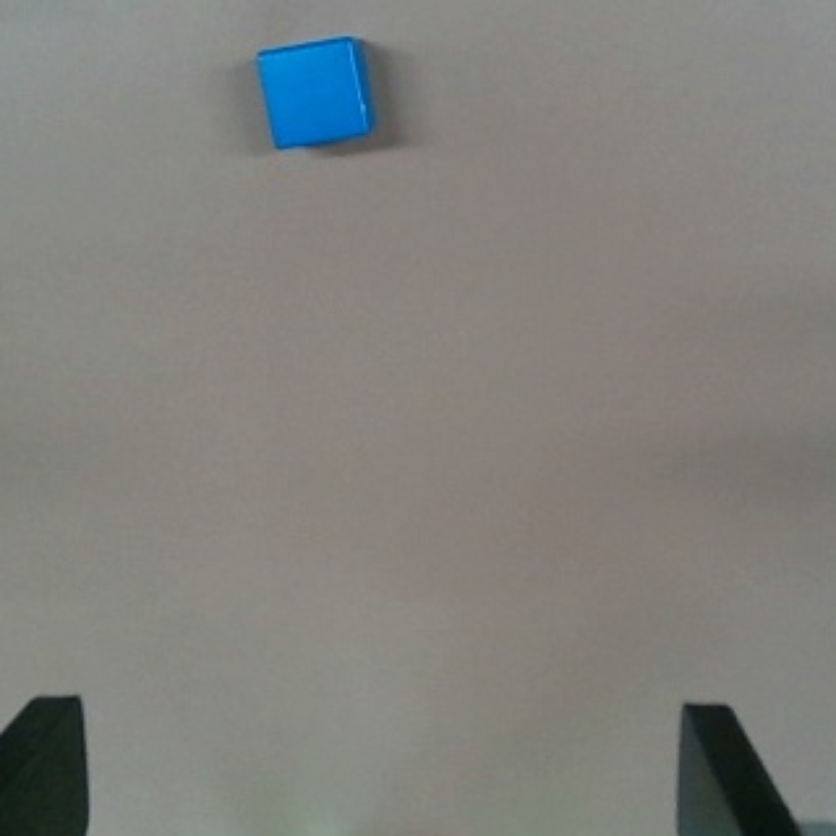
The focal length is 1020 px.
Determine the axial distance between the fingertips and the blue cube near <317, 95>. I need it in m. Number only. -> 0.375
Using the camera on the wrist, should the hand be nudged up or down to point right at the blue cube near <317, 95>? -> up
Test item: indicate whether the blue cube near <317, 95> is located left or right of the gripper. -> left
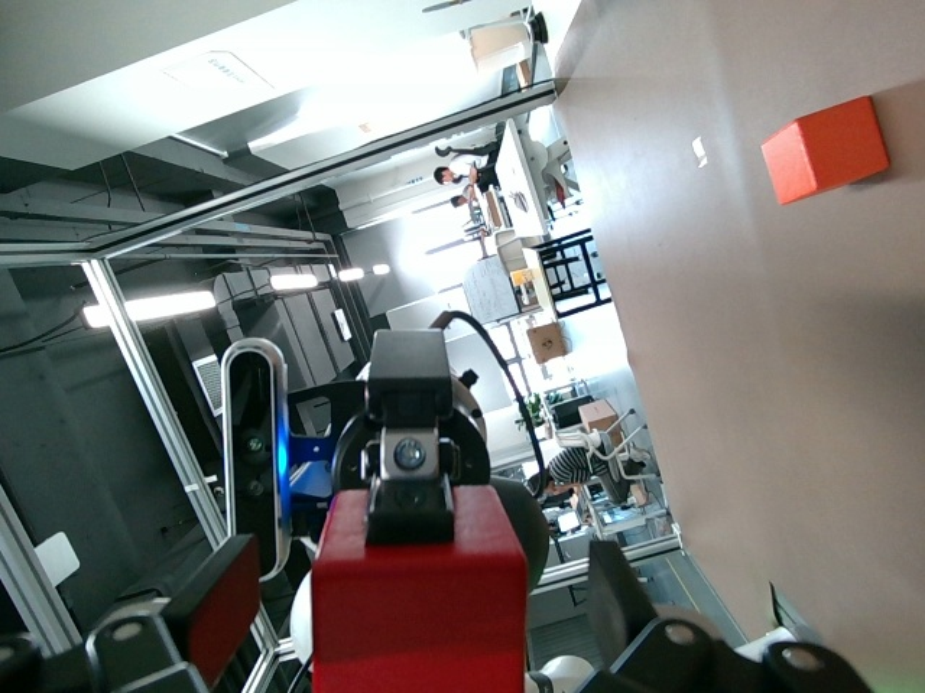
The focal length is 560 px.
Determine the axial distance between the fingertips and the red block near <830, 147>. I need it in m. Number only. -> 0.213
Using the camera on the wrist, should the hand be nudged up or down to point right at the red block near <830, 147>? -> up
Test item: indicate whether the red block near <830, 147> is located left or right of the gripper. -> right
